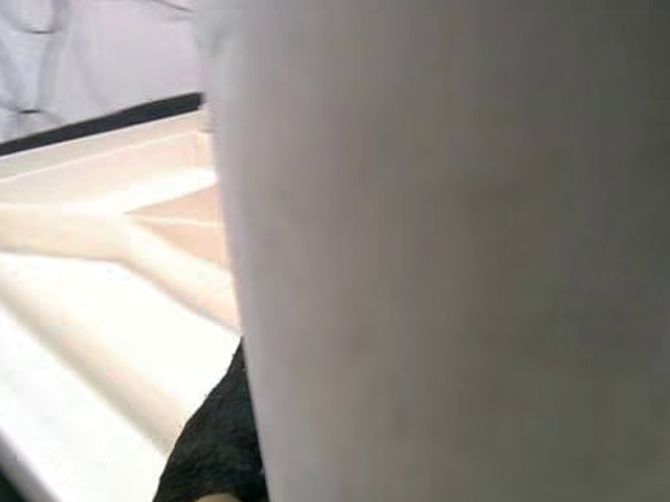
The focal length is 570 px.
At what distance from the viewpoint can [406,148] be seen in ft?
0.144

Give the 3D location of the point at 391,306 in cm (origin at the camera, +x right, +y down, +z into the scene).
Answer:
(0.5, 0.5, 4.9)

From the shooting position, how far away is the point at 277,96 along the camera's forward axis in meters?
0.049

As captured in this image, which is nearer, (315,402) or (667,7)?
(667,7)

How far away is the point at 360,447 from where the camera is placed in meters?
0.057

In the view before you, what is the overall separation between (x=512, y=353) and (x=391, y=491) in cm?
2.1

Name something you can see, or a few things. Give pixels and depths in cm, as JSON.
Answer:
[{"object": "leg", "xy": [490, 243], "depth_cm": 4.4}]

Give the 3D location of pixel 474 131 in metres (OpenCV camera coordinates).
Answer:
(0.010, -0.009, 0.041)

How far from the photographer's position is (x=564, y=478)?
0.170ft

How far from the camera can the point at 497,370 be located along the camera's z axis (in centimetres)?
4.9

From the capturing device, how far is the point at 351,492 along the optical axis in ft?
0.197

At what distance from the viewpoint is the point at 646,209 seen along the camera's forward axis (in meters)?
0.041

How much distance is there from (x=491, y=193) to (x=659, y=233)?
0.044 ft

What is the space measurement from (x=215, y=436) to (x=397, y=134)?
4.5 cm

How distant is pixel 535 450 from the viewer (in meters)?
0.051
